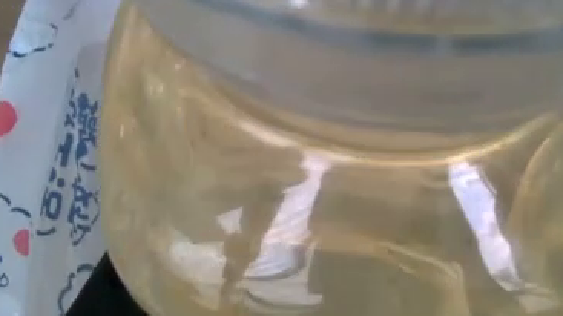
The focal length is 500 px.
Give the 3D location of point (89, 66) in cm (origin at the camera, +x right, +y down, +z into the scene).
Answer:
(-11.3, -5.4, 29.8)

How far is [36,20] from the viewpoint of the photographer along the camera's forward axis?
26.7 cm

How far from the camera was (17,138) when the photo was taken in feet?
0.785

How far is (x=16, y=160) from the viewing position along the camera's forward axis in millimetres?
237

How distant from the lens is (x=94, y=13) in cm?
30.0

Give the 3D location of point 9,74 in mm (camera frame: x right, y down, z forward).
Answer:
(-133, -41, 247)

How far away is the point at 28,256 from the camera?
229 mm

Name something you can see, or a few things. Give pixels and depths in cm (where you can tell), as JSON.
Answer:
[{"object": "bottle", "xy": [375, 269]}, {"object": "bag", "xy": [37, 194], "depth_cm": 24.4}]

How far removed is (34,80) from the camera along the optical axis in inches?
10.15

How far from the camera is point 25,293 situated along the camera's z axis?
0.724 feet

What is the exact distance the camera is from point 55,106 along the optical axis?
266mm
